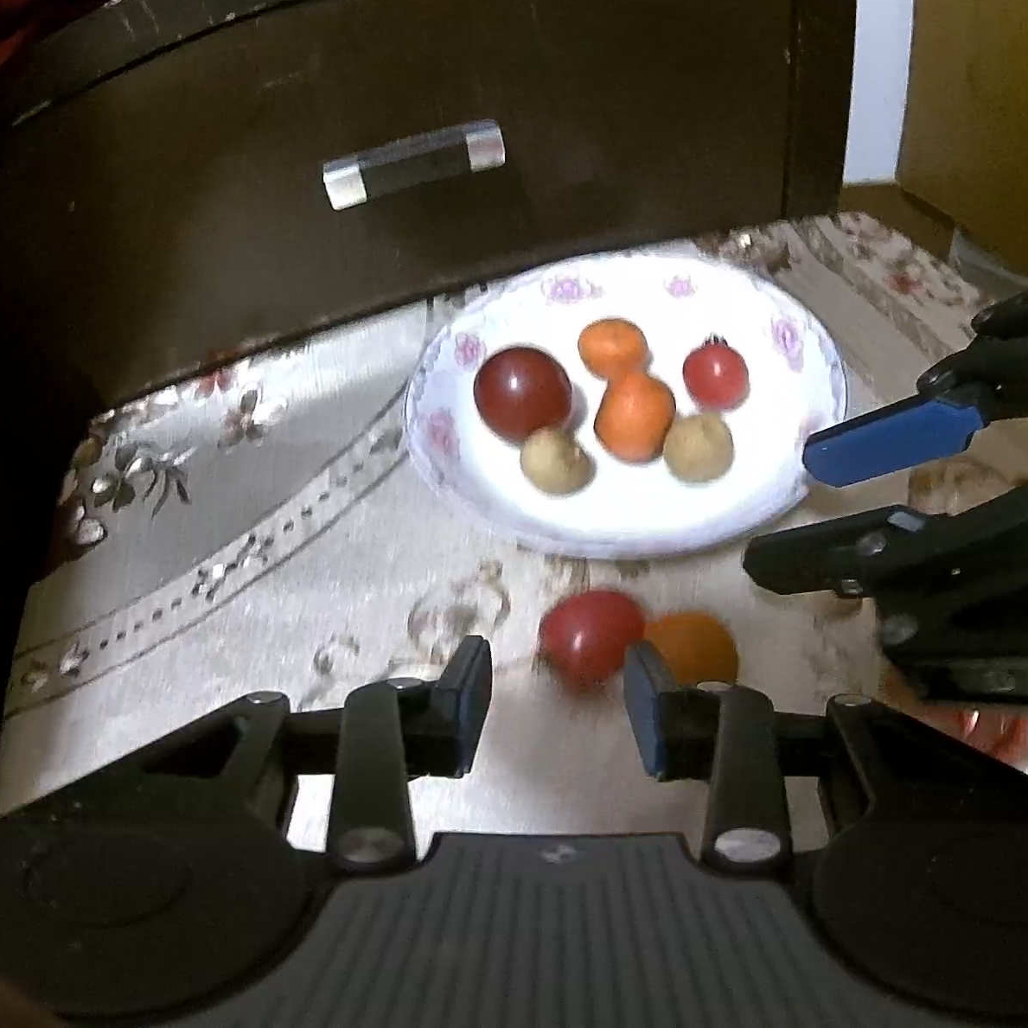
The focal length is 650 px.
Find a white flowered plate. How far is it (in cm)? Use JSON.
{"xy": [807, 354], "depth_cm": 25.9}
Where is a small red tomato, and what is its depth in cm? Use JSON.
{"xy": [714, 373], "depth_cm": 25.8}
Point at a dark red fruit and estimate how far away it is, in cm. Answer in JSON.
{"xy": [522, 391], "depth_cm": 24.8}
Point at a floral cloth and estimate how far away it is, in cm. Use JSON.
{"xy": [224, 510], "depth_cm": 27.4}
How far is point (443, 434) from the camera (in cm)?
26.0
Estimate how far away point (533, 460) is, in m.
0.238
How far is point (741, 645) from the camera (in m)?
0.209
